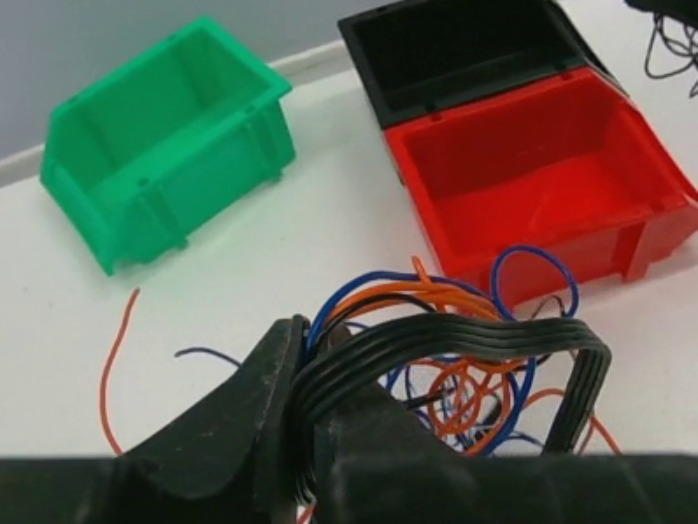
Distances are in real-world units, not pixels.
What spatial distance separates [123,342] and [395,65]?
295 millimetres

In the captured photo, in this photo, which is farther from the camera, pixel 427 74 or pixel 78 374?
pixel 427 74

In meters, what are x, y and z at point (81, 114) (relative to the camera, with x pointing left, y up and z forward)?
(0.202, 0.111, 0.513)

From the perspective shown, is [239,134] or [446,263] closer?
[446,263]

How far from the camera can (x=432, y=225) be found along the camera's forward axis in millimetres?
394

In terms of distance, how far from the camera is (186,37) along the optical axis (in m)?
0.527

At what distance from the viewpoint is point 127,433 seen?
440mm

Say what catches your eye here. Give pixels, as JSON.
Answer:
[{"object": "cables", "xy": [467, 382]}]

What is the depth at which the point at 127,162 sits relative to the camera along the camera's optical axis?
1.853 feet

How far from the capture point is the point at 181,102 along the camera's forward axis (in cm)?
56.1

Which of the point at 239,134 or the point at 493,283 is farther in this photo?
the point at 239,134

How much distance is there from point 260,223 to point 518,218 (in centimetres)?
18.8

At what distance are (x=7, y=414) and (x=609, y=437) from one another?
38.8cm

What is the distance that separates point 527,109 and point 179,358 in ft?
0.930

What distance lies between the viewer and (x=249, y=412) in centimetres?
9.2

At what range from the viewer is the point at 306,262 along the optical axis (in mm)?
491

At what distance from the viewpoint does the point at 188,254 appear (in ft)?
1.677

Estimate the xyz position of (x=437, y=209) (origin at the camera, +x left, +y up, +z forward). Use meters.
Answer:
(-0.063, 0.038, 0.493)
